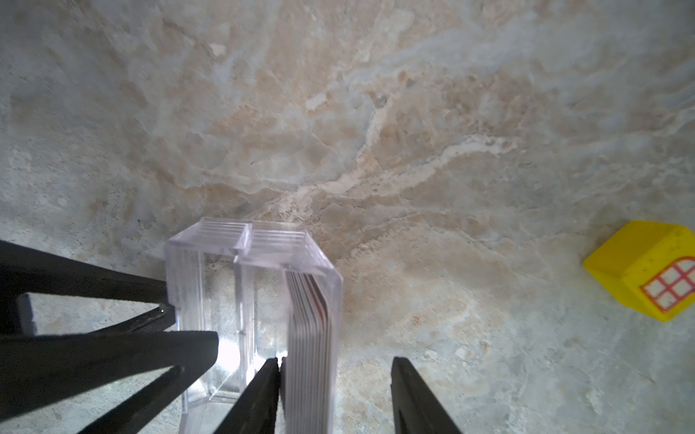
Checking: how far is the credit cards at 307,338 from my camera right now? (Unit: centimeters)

6.6 cm.

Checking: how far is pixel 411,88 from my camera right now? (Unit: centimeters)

11.8 cm.

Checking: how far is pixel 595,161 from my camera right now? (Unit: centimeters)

11.5 cm.

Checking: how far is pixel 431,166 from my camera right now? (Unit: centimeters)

12.3 cm.

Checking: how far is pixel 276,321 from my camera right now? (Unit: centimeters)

14.4 cm.

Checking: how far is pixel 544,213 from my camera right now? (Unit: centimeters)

12.1 cm.

